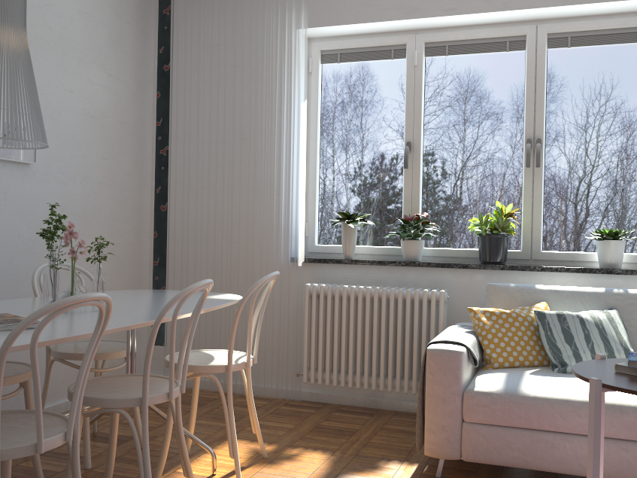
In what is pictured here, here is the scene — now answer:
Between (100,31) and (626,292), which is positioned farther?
(100,31)

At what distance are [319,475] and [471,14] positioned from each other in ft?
9.17

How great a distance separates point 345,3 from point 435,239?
1.63 meters

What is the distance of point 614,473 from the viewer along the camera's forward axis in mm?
2717

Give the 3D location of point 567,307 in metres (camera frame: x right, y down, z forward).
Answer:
(1.31, 0.36, 3.49)

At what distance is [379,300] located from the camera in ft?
13.3

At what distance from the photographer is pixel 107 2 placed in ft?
14.1

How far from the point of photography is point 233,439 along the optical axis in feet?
9.39

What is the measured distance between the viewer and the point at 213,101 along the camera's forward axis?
4.53 metres

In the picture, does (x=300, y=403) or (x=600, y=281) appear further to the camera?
(x=300, y=403)

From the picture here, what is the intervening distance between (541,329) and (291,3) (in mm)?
2587

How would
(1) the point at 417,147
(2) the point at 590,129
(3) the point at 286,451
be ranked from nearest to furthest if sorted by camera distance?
(3) the point at 286,451
(2) the point at 590,129
(1) the point at 417,147

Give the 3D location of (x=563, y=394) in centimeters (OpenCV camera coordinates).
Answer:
(104, 66, 283)

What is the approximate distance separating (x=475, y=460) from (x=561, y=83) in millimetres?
2401

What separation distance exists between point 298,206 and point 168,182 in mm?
1063

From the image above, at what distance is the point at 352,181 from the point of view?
4551mm

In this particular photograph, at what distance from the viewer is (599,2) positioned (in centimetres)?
379

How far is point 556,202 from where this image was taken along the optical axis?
13.5ft

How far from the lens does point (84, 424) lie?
307cm

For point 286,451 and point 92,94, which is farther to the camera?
point 92,94

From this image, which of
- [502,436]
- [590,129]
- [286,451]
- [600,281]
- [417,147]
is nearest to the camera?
[502,436]

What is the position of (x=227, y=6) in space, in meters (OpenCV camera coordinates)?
(-0.61, -1.56, 4.49)

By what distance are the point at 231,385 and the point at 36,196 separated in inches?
67.4
